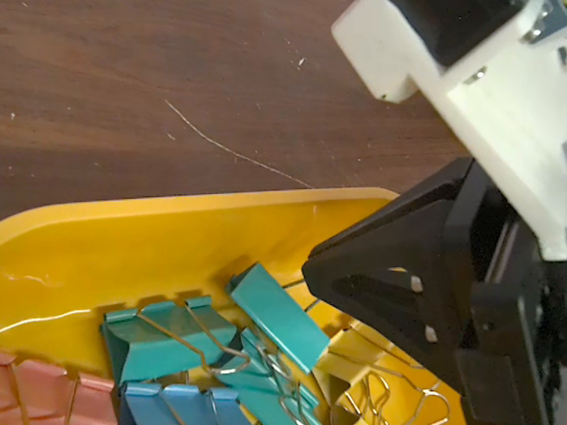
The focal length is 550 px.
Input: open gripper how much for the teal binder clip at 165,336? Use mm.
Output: About 29 millimeters.
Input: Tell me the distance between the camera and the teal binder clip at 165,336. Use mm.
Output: Estimated at 222 millimeters.
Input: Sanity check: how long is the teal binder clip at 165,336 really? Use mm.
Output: 53 millimeters end to end.
